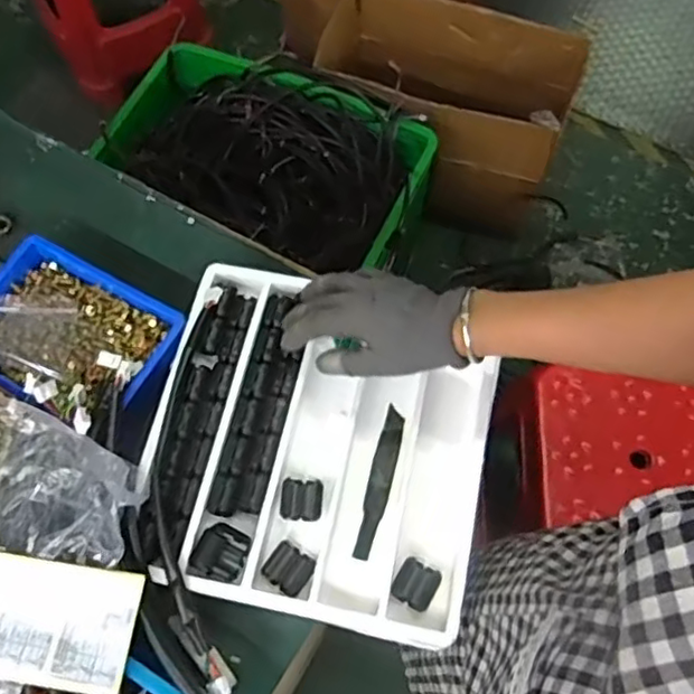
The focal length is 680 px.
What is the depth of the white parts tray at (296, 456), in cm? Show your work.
Opposite edges: (154, 417), (478, 499)
Actual span ≈ 30.1 cm
Apparent span = √((478 − 154)² + (499 − 417)²) = 334 px
Distance = focal length × actual span ÷ apparent span = 680 × 30.1 ÷ 334 = 61.3 cm
